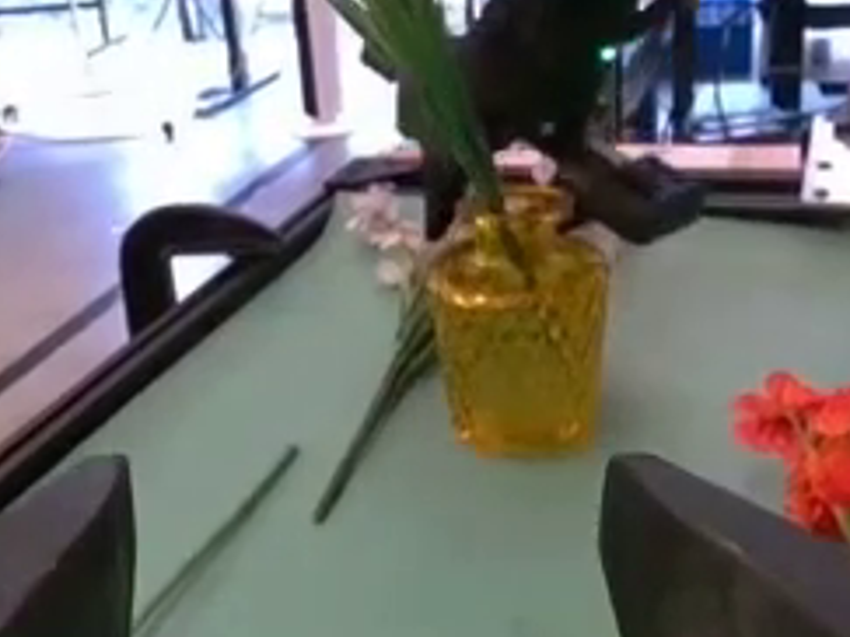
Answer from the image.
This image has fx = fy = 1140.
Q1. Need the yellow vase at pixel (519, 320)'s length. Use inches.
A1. 4.3 in

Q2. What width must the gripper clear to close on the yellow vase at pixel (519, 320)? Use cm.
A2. 6.7 cm

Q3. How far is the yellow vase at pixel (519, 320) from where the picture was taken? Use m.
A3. 0.443 m

